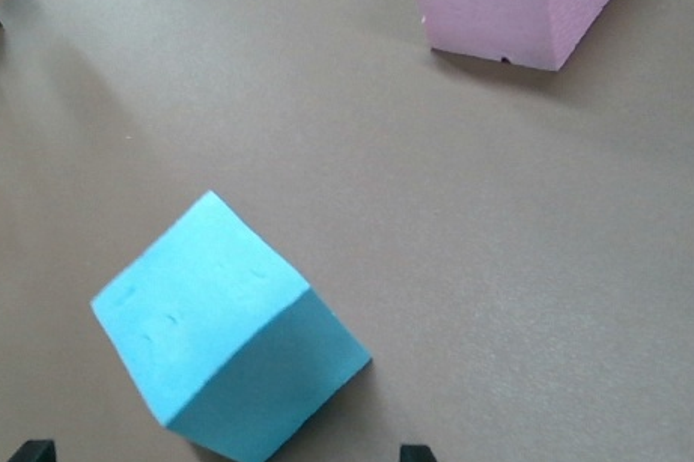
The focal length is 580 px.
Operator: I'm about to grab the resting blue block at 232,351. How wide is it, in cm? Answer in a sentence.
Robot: To fit around the resting blue block at 232,351, the fingers should spread 8.3 cm.
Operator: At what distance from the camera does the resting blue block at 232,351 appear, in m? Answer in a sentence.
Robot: Seen from the camera, the resting blue block at 232,351 lies at a depth of 0.171 m.
